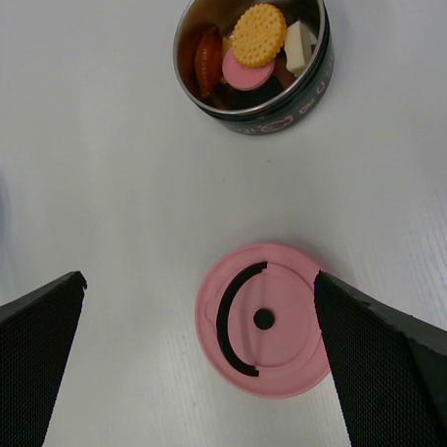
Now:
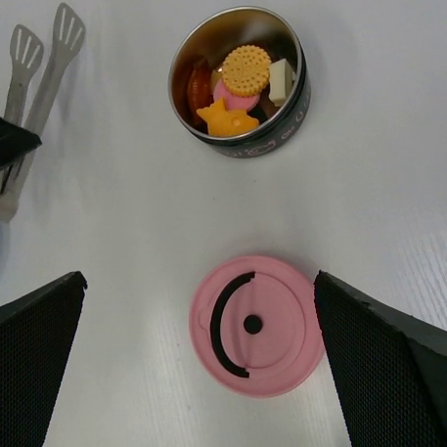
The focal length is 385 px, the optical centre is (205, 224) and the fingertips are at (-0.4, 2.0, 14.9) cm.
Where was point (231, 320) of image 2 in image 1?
[239, 314]
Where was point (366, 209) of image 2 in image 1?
[394, 194]
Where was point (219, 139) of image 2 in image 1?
[229, 113]
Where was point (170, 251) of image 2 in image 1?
[176, 237]
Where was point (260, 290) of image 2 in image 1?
[273, 283]
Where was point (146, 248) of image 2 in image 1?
[150, 234]
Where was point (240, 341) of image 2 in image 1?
[249, 337]
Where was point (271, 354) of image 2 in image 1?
[284, 351]
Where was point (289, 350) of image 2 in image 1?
[303, 348]
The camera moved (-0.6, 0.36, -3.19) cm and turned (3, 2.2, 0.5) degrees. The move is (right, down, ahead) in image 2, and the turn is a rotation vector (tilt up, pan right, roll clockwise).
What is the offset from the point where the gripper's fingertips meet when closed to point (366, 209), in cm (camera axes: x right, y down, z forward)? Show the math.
In image 1: (394, 194)
Lens distortion: small
Corrected for the turn = (394, 194) rotated by (-3, -2.2, -0.5) degrees = (375, 213)
Disparity in x = 375 - 366 = 9 px, too small to triangulate
Depth by eye ≈ 32.6 cm
Right of the camera = (x - centre x) × depth / focal length = (366 - 205) × 32.6 / 385 = 13.6 cm
Down from the camera = (y - centre y) × depth / focal length = (209 - 224) × 32.6 / 385 = -1.3 cm
From the fingertips = (right, down, depth) - fingertips = (13.6, -1.3, 32.6) - (-0.4, 2.0, 14.9) = (14.0, -3.3, 17.7) cm
Between the fingers? no
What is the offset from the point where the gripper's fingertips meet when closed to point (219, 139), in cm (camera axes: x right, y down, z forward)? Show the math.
In image 1: (229, 113)
Lens distortion: small
Corrected for the turn = (229, 113) rotated by (-3, -2.2, -0.5) degrees = (213, 135)
Disparity in x = 213 - 219 = -6 px, too small to triangulate
Depth by eye ≈ 31.9 cm
Right of the camera = (x - centre x) × depth / focal length = (219 - 205) × 31.9 / 385 = 1.2 cm
Down from the camera = (y - centre y) × depth / focal length = (139 - 224) × 31.9 / 385 = -7.0 cm
From the fingertips = (right, down, depth) - fingertips = (1.2, -7.0, 31.9) - (-0.4, 2.0, 14.9) = (1.6, -9.0, 17.0) cm
Between the fingers? no
